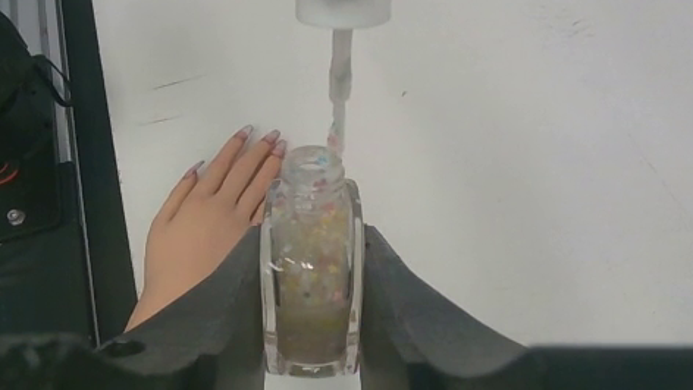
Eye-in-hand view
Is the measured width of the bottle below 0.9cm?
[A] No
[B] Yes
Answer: [A] No
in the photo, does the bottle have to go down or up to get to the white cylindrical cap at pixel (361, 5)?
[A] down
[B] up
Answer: [B] up
